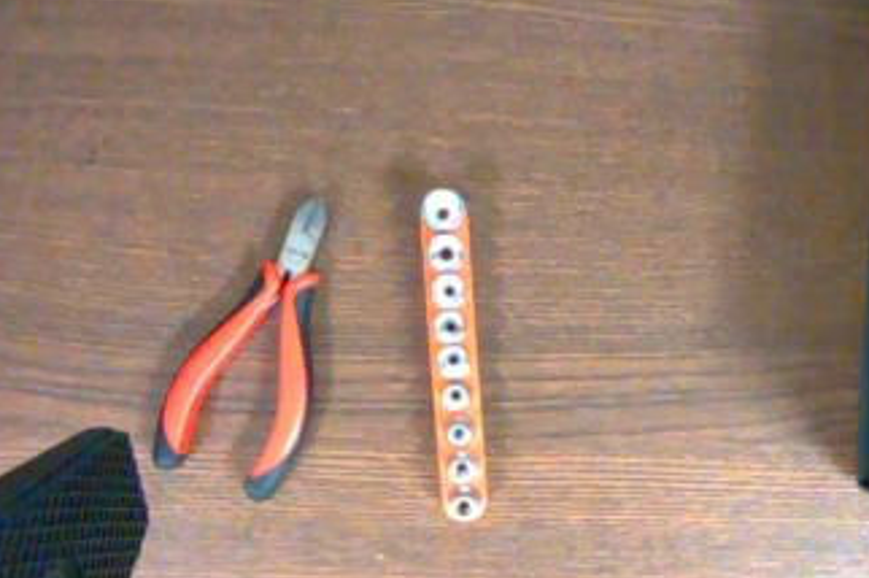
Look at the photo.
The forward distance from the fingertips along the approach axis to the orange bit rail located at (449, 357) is 0.19 meters.
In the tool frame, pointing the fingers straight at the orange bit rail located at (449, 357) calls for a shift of 0.04 meters to the left and 0.13 meters down.
